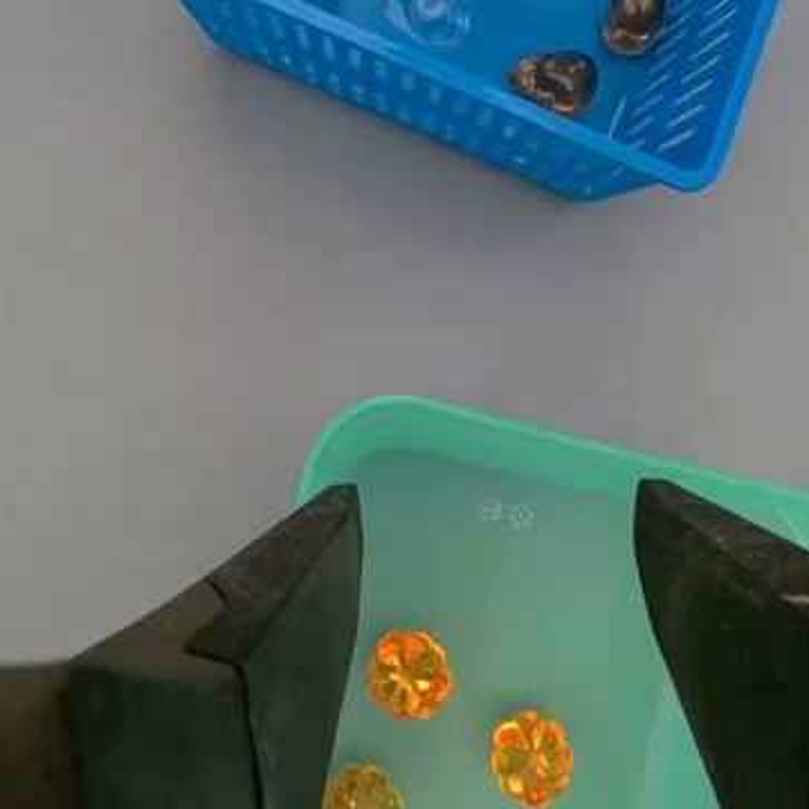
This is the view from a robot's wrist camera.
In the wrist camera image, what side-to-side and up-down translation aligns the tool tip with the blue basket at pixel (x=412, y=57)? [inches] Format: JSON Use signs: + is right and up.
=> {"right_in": -0.6, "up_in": 2.8}
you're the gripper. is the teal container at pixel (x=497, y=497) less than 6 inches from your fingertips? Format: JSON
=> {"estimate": true}
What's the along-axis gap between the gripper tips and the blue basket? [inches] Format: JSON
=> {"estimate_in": 3.4}
